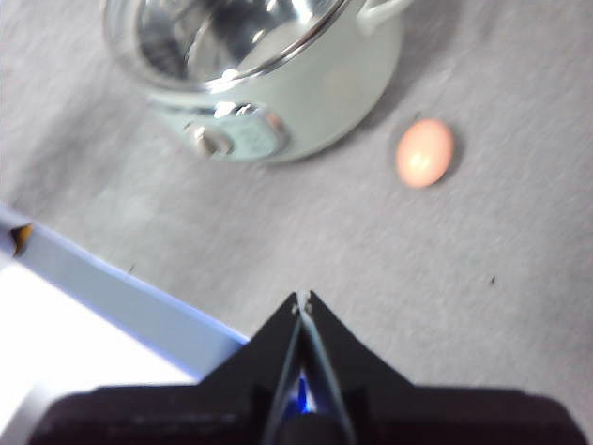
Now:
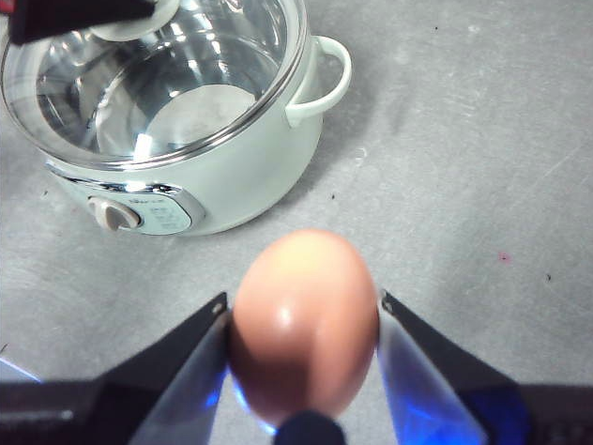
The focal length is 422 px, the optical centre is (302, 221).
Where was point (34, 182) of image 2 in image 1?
[144, 130]
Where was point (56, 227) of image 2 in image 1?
[166, 166]
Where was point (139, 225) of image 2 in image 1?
[232, 150]
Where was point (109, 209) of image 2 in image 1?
[203, 134]
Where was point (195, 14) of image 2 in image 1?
out of view
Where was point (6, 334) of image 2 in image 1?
[133, 257]
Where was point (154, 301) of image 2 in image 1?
[251, 225]
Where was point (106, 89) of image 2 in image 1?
[198, 31]
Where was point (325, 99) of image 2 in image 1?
out of view
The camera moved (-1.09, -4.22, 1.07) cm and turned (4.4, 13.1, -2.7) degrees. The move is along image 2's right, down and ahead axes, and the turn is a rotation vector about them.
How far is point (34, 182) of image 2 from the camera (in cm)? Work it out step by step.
Match in image 1: (144, 130)
Lens distortion: small
Without the rotation = (144, 130) rotated by (-4.4, -13.1, 2.7) degrees = (29, 144)
Disparity in y = 144 - 182 = -38 px
Pixels from centre = 144 - 221 = -77 px
Depth = (focal length * move down - pixels from centre * move ahead) / disparity = (422 * (-4.22) - (-77) * 1.07) / (-38) = (-1780.84 - (-82.39)) / (-38) = -1698.45 / (-38) = 44.7 cm
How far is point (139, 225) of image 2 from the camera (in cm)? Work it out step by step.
Match in image 1: (232, 150)
Lens distortion: small
Without the rotation = (232, 150) rotated by (-4.4, -13.1, 2.7) degrees = (131, 174)
Disparity in y = 174 - 225 = -51 px
Pixels from centre = 174 - 221 = -47 px
Depth = (focal length * move down - pixels from centre * move ahead) / disparity = (422 * (-4.22) - (-47) * 1.07) / (-51) = (-1780.84 - (-50.29)) / (-51) = -1730.55 / (-51) = 33.9 cm
